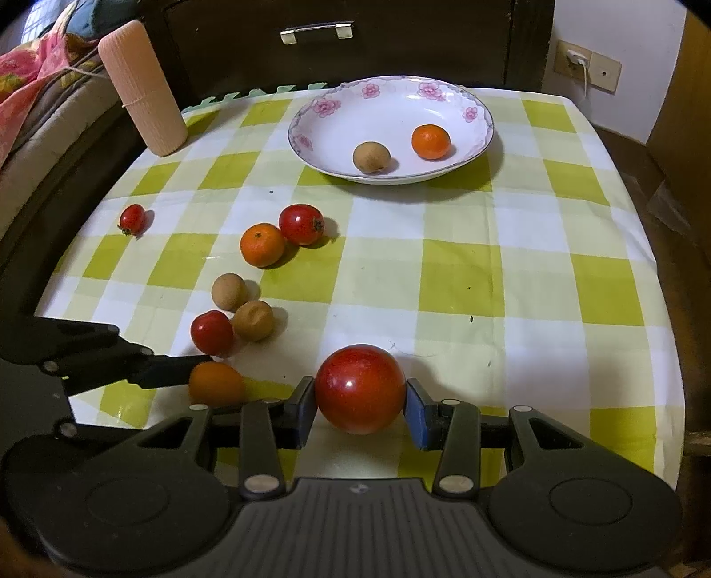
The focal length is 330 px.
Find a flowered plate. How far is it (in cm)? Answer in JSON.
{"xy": [471, 111], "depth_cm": 25.8}
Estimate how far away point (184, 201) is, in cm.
28.7
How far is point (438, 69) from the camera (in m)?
0.315
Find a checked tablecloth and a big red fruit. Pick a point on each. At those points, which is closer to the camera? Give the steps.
Checked tablecloth: at (462, 276), depth: about 21.0 cm
Big red fruit: at (360, 389), depth: about 12.2 cm
Comparison: 12.2 < 21.0
Answer: big red fruit
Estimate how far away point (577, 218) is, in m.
0.217
